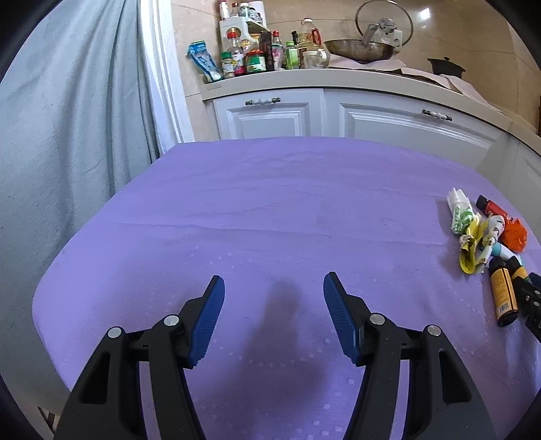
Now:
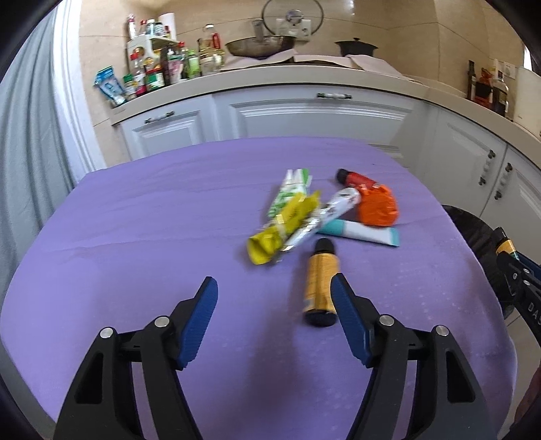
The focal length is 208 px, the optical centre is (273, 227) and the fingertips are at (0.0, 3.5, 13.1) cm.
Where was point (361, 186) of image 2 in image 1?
[505, 216]
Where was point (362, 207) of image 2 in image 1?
[507, 235]
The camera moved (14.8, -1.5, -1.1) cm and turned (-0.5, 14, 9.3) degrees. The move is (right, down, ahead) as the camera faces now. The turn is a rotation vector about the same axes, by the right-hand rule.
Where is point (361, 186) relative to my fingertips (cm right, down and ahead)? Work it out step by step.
Match in image 1: (505, 216)
Lens distortion: too large to triangulate
Depth by eye: about 20.9 cm
Right of the camera: about 9.6 cm
Down from the camera: about -4.5 cm
Offset = (right, down, depth) - fingertips = (9.6, -4.5, 20.9) - (0.0, 3.5, 13.1) = (9.6, -8.0, 7.8) cm
Between the fingers? no
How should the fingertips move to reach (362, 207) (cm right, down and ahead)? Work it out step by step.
Match in image 1: (507, 235)
Lens distortion: too large to triangulate
Depth by eye: about 19.1 cm
Right of the camera: about 8.8 cm
Down from the camera: about -1.9 cm
Offset = (right, down, depth) - fingertips = (8.8, -1.9, 19.1) - (0.0, 3.5, 13.1) = (8.8, -5.4, 6.0) cm
Between the fingers? no
